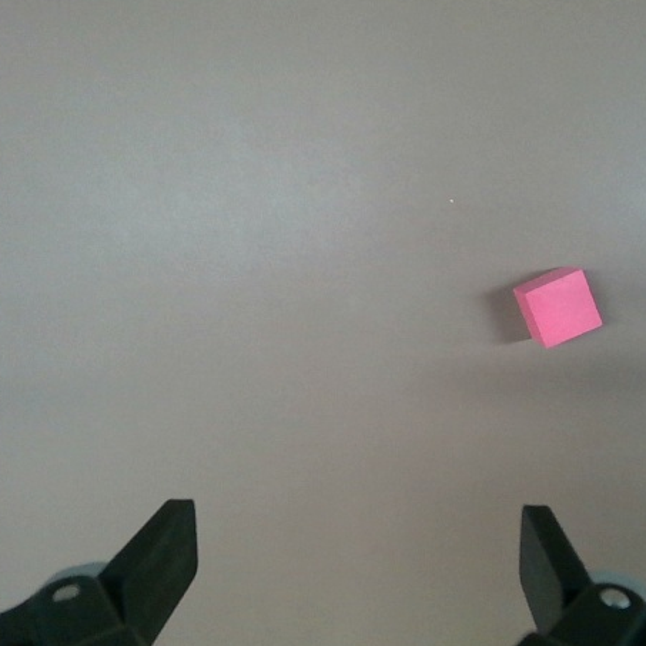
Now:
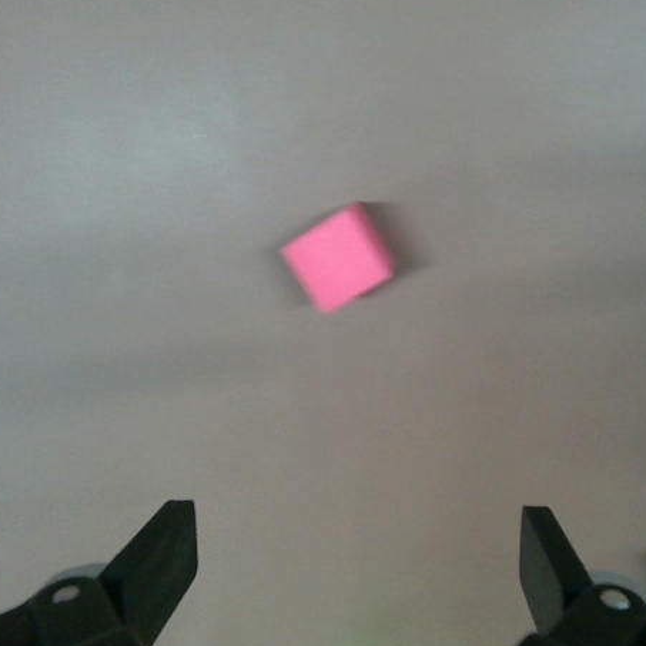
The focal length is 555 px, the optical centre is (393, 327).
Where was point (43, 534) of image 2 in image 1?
[219, 526]
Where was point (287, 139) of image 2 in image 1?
[517, 212]
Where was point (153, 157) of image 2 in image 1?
[407, 212]
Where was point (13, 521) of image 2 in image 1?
[195, 511]
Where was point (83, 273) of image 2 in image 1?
[324, 296]
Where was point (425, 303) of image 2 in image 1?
[602, 352]
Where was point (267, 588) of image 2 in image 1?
[414, 598]
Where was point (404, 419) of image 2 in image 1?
[567, 450]
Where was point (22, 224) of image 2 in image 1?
[284, 250]
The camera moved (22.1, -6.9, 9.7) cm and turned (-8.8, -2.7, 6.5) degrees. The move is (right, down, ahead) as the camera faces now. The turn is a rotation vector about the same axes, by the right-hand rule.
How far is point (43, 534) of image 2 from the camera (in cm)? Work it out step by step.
Same point in image 1: (219, 526)
Lens distortion: small
Corrected for the turn = (219, 526) rotated by (8.8, 2.7, -6.5) degrees = (272, 448)
Shift in x = 272 - 43 = 229 px
Pixels from centre = 272 - 393 = -121 px
Depth = (focal length × move right - pixels from centre × move ahead) / shift = (555 × 22.1 - (-121) × 9.7) / 229 = (12265.5 - (-1173.7)) / 229 = 13439.2 / 229 = 58.7 cm
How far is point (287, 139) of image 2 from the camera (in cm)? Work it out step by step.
Same point in image 1: (517, 212)
Lens distortion: small
Corrected for the turn = (517, 212) rotated by (8.8, 2.7, -6.5) degrees = (532, 102)
Shift in x = 532 - 287 = 245 px
Pixels from centre = 532 - 393 = 139 px
Depth = (focal length × move right - pixels from centre × move ahead) / shift = (555 × 22.1 - 139 × 9.7) / 245 = (12265.5 - 1348.3) / 245 = 10917.2 / 245 = 44.6 cm
